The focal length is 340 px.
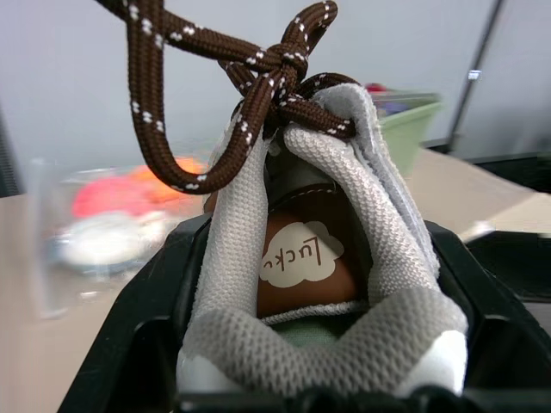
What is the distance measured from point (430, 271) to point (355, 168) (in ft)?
0.078

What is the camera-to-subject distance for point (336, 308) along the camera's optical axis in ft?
0.239

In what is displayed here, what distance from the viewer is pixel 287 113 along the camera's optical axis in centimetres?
7.1

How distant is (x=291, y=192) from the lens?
0.282ft

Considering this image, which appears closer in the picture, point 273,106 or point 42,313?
point 273,106

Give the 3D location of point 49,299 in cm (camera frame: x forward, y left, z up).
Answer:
(31.1, 20.4, -8.4)

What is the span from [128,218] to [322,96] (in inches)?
13.50

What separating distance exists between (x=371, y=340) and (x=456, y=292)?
0.060 feet

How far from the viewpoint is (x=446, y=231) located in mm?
76

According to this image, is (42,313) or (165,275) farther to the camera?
(42,313)

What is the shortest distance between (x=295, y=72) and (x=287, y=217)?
0.033 metres

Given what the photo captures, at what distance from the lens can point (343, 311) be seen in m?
0.072

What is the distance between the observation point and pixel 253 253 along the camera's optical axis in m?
0.069

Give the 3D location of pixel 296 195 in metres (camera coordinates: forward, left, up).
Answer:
(0.085, -0.006, 0.003)

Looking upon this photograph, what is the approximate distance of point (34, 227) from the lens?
0.363 meters

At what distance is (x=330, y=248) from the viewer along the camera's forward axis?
0.255ft

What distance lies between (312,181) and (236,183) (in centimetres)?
2.2

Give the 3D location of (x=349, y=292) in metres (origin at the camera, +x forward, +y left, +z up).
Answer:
(0.073, -0.017, -0.018)

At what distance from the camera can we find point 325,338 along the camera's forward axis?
7.2 centimetres

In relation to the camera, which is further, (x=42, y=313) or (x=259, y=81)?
(x=42, y=313)
